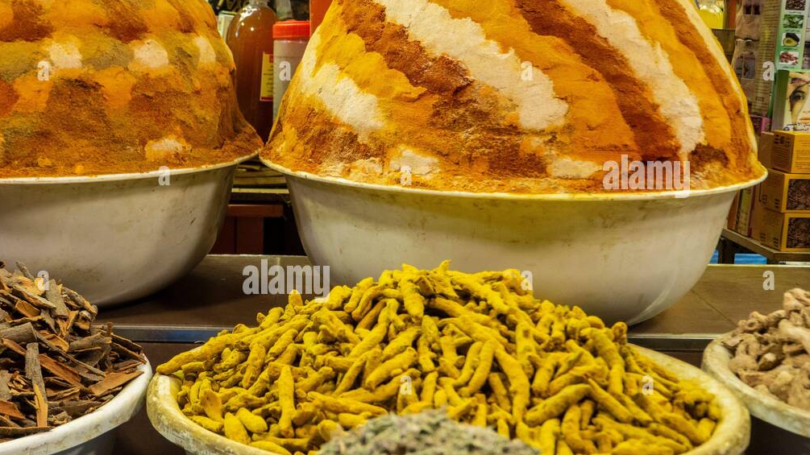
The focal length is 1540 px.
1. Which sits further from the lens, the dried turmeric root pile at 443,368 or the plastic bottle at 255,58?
The plastic bottle
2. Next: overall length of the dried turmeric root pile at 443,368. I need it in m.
About 0.36 m
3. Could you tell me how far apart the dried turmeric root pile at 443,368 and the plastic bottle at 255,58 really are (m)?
About 0.81 m
